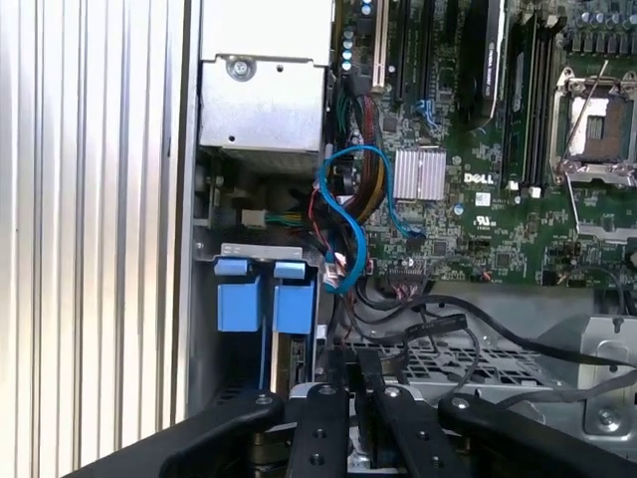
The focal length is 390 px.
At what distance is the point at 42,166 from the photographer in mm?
364

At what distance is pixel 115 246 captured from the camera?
1.216ft

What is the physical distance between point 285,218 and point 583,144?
27.3cm

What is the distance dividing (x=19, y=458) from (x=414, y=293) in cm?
41.5

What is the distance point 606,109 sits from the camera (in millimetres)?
340

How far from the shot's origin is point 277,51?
0.649 ft

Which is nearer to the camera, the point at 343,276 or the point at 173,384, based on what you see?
the point at 173,384

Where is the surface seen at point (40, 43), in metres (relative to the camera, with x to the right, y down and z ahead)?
(-0.256, -0.184, 0.357)

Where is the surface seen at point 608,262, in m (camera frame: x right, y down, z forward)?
(0.260, 0.017, 0.350)

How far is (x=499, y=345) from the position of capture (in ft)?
1.19

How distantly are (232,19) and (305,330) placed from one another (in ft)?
0.54

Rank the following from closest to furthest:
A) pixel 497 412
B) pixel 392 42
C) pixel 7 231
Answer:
pixel 497 412 < pixel 392 42 < pixel 7 231

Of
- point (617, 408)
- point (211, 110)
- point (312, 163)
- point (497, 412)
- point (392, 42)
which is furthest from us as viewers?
point (392, 42)

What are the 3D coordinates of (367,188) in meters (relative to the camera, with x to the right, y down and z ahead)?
(0.035, -0.040, 0.285)

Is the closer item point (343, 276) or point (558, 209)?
point (343, 276)

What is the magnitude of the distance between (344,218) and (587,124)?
0.25m

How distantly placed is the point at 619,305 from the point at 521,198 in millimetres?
137

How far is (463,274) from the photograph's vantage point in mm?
350

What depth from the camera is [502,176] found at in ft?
1.12

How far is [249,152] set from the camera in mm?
212

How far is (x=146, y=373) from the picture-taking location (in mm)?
380

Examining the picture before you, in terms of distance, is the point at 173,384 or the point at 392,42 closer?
the point at 173,384
